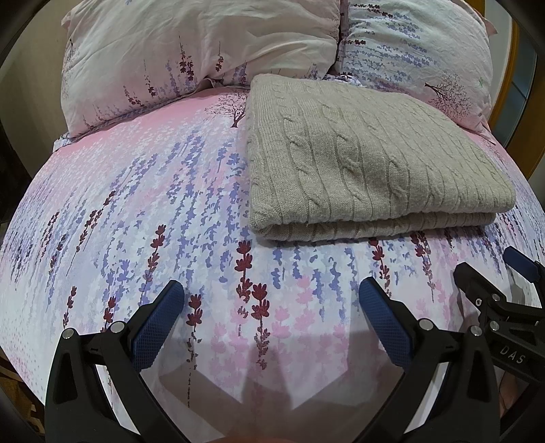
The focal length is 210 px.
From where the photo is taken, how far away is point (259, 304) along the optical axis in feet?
0.342

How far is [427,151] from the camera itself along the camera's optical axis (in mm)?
115

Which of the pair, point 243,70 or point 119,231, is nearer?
point 119,231

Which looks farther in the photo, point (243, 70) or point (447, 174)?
point (243, 70)

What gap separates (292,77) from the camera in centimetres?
26.1

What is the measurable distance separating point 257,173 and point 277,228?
32 mm

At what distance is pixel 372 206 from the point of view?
0.113 meters

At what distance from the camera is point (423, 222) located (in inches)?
4.81

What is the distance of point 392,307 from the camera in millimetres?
74

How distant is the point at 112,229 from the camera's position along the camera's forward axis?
0.138 metres

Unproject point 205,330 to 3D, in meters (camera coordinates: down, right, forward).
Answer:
(0.057, -0.035, 0.096)

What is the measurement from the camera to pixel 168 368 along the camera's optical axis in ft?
0.267

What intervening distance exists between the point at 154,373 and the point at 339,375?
9.8cm

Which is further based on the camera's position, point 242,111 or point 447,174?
point 242,111

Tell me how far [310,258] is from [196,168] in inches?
4.67

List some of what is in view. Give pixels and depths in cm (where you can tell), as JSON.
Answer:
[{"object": "beige cable-knit sweater", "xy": [368, 160]}, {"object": "bed sheet", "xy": [136, 204], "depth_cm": 15.1}]

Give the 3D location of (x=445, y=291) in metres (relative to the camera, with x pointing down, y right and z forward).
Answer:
(0.047, 0.118, 0.101)

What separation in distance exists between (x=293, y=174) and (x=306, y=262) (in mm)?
50
